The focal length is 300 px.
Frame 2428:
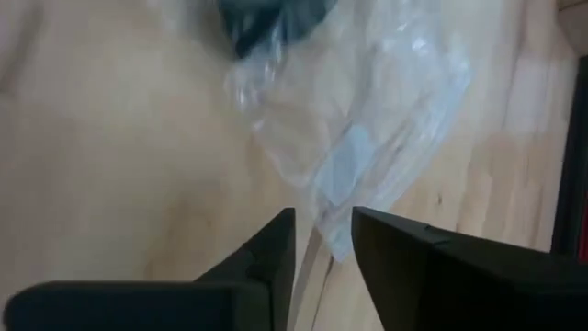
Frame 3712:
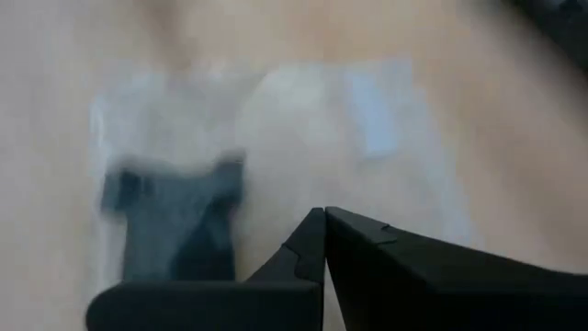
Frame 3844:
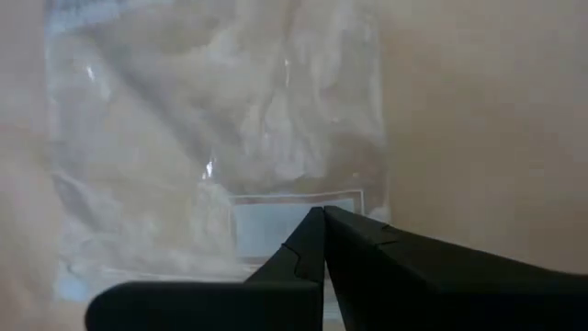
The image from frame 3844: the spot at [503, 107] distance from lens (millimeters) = 79
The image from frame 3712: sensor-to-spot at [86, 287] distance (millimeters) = 115
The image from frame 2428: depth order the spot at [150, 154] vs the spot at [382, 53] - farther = spot at [382, 53]
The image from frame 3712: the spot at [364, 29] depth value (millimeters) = 173
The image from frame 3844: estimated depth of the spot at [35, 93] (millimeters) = 121
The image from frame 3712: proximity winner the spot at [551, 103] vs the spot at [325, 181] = spot at [325, 181]
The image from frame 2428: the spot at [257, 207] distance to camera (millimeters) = 125
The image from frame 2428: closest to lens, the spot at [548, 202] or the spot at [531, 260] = spot at [531, 260]
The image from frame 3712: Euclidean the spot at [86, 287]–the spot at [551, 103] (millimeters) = 246
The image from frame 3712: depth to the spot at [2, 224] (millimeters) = 122
